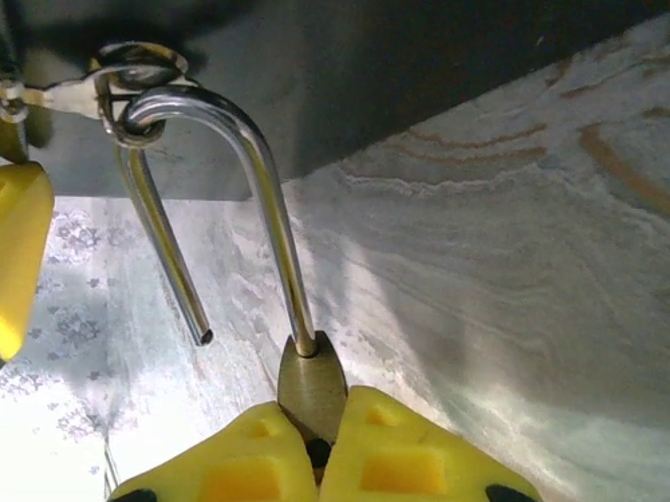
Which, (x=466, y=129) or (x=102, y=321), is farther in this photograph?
(x=102, y=321)

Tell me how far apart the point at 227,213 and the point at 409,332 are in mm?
126

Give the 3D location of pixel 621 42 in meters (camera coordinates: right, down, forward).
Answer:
(0.038, -0.028, 0.069)

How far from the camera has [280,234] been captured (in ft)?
0.299

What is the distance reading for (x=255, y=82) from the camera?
9.4 cm

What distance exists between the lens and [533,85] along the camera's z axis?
0.266 feet

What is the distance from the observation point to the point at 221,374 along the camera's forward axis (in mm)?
223

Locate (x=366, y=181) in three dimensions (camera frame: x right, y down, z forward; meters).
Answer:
(0.007, -0.016, 0.123)

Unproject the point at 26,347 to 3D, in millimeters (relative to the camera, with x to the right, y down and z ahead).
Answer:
(-353, 110, 586)

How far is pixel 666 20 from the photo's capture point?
0.064 metres

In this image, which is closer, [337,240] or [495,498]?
[495,498]

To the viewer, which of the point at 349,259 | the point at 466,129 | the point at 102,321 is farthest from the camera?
the point at 102,321

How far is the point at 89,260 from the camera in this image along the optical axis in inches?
24.58

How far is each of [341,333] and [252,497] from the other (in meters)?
0.064

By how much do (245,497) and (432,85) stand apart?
0.072 m

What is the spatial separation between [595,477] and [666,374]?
0.74 inches

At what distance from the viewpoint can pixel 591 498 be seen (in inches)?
2.93

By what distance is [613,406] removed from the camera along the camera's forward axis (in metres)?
0.071

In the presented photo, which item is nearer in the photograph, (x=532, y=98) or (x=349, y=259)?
(x=532, y=98)

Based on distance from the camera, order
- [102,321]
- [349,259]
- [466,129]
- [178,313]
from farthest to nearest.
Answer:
1. [102,321]
2. [178,313]
3. [349,259]
4. [466,129]

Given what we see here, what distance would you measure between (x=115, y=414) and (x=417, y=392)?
509 millimetres

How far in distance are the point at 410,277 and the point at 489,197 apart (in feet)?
0.087

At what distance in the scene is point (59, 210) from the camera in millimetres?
607
